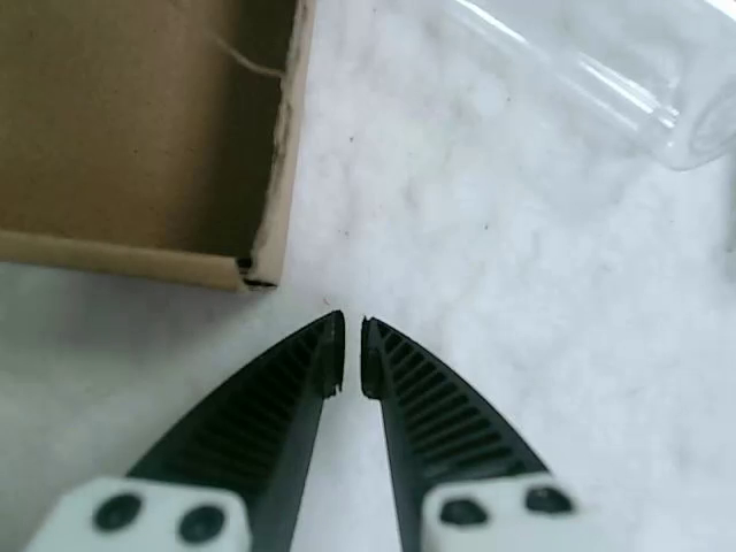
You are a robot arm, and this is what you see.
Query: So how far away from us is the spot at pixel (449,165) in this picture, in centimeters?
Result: 14.2 centimeters
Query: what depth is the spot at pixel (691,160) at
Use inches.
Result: 5.7 inches
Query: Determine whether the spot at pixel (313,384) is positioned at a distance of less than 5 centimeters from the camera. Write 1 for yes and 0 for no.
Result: 0
